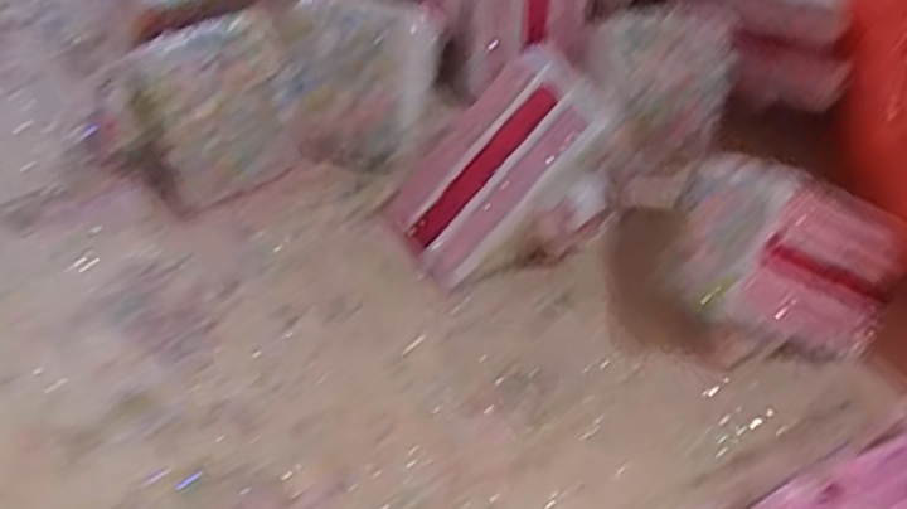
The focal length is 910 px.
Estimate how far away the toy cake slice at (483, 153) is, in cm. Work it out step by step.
Edge pixels: (578, 71), (415, 256)
Real size: about 9.4 cm
Apparent size = sqrt((578 - 415)^2 + (256 - 71)^2) = 247 px
Depth = focal length * real size / apparent size = 910 * 9.4 / 247 = 34.6 cm
